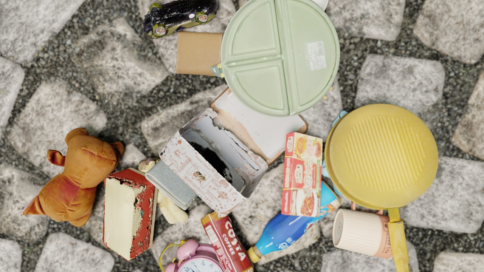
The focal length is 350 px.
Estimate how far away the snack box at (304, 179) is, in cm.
65.5
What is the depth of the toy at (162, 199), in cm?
71.9
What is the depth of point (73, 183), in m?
0.625
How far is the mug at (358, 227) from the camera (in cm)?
70.2
